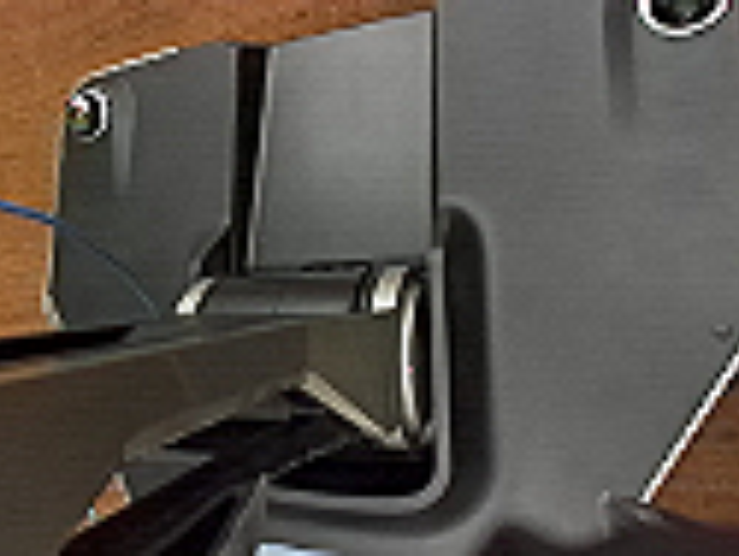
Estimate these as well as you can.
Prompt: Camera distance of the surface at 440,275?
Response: 14.2 inches

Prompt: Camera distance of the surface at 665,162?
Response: 14.8 inches

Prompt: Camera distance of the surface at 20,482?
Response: 4.6 inches

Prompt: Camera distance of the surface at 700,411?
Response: 13.6 inches

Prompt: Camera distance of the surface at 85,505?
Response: 5.2 inches

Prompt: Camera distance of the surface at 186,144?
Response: 19.9 inches

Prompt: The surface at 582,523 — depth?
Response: 14.2 inches

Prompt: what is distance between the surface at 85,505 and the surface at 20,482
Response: 0.8 inches

